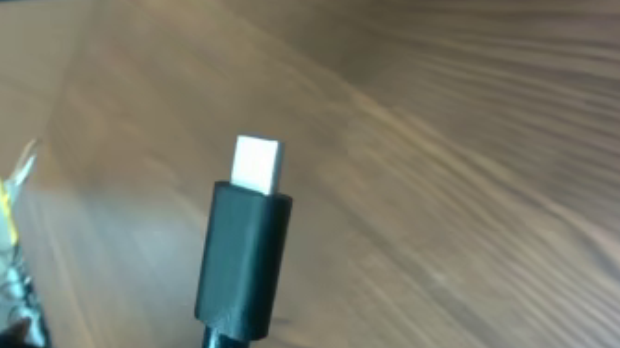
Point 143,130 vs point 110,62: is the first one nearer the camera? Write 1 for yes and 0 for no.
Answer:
1
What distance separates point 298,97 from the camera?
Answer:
48.0 centimetres
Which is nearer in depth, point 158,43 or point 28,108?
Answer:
point 158,43
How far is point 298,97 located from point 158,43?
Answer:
25.7 centimetres
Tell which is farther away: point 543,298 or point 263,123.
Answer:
point 263,123
